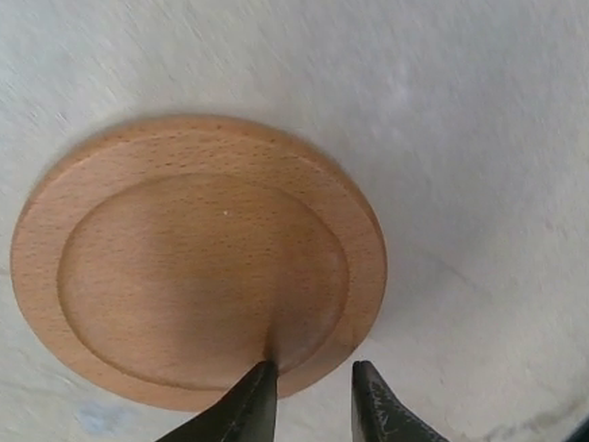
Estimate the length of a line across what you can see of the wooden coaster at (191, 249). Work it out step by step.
Actual size ~ 8.6 cm
Edges: (15, 292), (378, 229)
Apparent size = sqrt((378 - 15)**2 + (292 - 229)**2) = 368 px
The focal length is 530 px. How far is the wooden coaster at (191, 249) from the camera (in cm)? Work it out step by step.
Depth = focal length * actual size / apparent size = 530 * 8.6 / 368 = 12.4 cm
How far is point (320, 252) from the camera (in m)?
0.128
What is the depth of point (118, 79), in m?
0.102
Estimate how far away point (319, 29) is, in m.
0.103
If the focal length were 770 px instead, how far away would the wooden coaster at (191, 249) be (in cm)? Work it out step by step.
Depth = focal length * actual size / apparent size = 770 * 8.6 / 368 = 18.0 cm
